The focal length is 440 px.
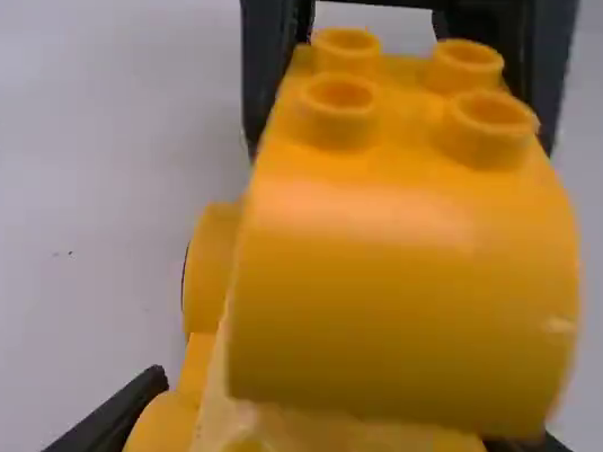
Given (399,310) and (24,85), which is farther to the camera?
(24,85)

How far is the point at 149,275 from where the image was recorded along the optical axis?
0.417 ft

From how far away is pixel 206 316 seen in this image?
0.285ft

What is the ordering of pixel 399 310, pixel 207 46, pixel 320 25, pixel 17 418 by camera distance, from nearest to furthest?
pixel 399 310
pixel 17 418
pixel 207 46
pixel 320 25

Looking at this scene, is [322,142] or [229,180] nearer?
[322,142]

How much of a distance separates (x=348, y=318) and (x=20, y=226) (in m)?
0.127

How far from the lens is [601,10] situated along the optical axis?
30.0cm

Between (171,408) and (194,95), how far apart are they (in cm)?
15.7

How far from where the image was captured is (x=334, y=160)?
0.061 metres

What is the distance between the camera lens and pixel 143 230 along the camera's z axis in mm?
139

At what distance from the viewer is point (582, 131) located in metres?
0.192

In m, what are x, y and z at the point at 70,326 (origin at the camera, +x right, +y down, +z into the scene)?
(-0.061, 0.026, 0.115)

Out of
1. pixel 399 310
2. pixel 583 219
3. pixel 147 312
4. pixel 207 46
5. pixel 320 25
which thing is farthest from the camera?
pixel 320 25

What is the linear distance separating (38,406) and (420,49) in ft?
0.779

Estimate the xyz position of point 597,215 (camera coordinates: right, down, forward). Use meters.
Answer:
(0.105, -0.004, 0.154)

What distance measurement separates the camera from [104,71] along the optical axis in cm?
21.0

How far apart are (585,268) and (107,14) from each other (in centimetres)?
27.5

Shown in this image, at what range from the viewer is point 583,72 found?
0.764ft

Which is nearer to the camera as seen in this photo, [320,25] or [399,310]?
[399,310]

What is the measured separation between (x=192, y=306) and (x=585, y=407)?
0.097 metres

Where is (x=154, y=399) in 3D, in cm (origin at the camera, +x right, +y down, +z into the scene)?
(-2.5, 2.9, 7.4)

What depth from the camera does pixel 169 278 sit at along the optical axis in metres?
0.127

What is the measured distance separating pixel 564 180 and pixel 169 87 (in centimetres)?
17.1
